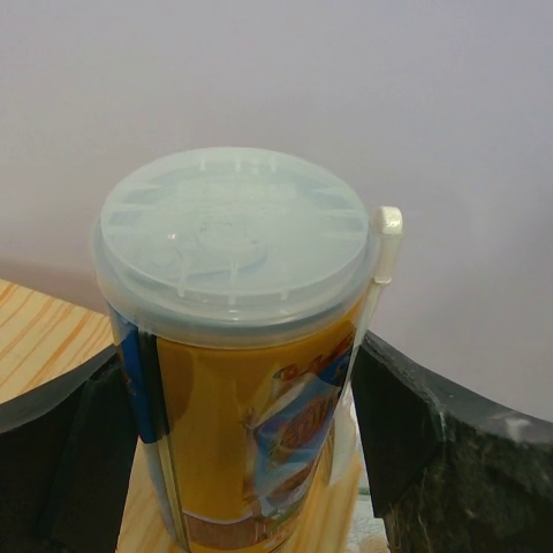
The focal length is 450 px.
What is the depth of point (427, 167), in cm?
25.6
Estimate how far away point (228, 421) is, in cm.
10.0
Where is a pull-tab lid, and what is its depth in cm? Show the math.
Pixel: (221, 241)
Endpoints: (94, 248), (371, 240)
Size in the image = √((371 − 94)² + (248 − 240)²) = 277 px
Physical size ≈ 5.7 cm
Distance from the camera = focal length × physical size / size in the image = 450 × 5.7 / 277 = 9.3 cm
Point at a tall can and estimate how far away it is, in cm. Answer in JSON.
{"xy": [240, 256], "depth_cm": 8.9}
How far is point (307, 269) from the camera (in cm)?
8.8
